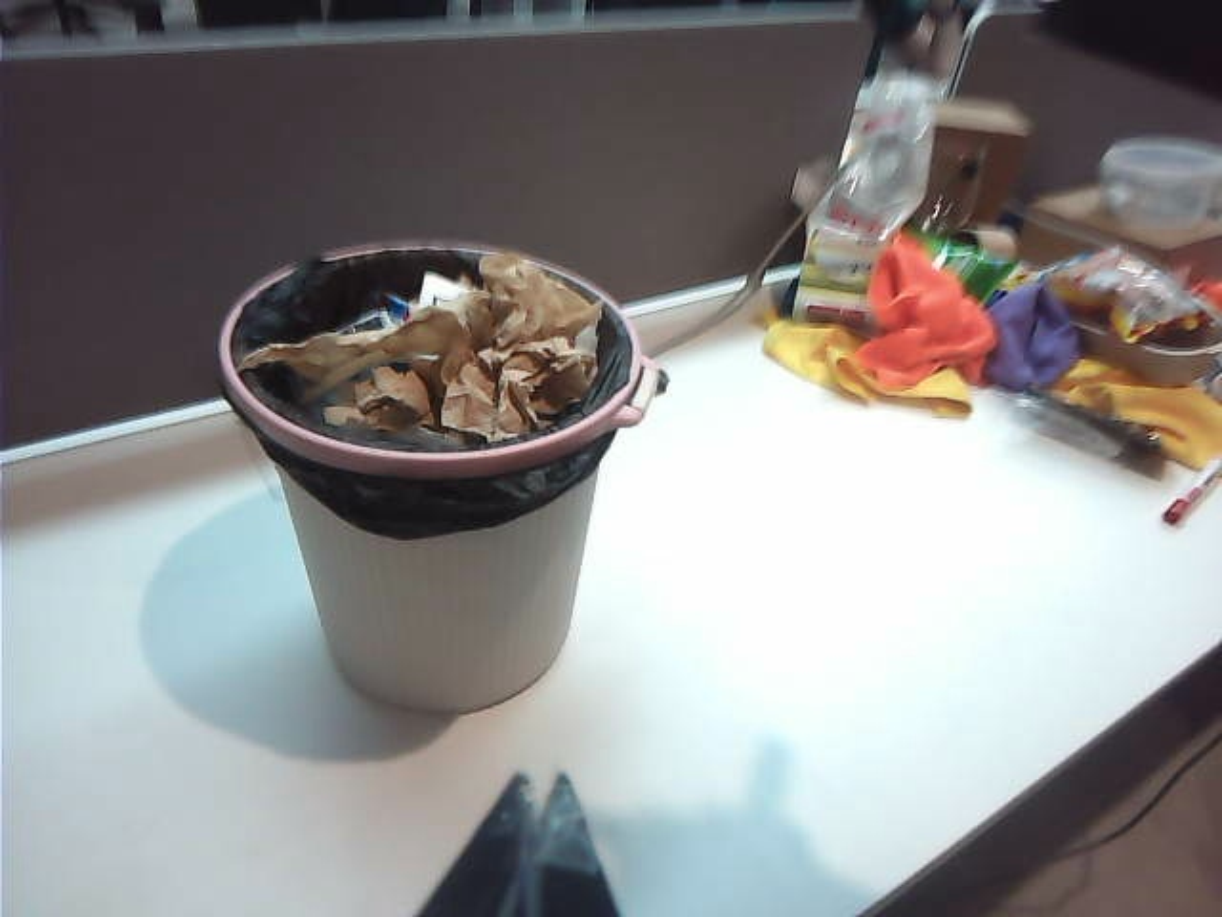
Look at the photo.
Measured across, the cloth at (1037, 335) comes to 9.2 cm.
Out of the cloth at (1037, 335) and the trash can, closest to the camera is the trash can.
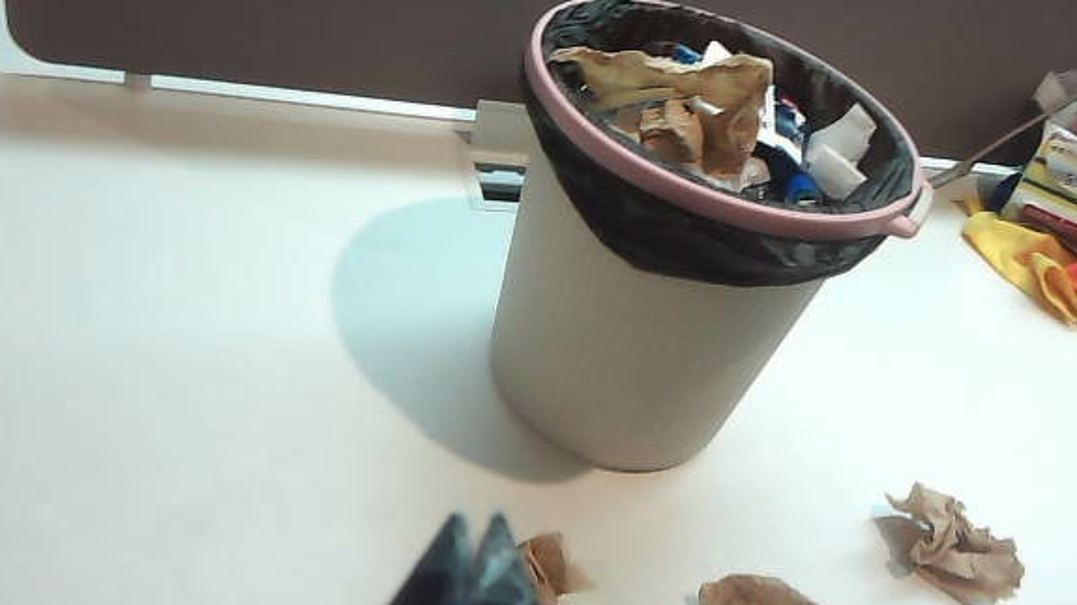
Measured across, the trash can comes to 22.1 cm.
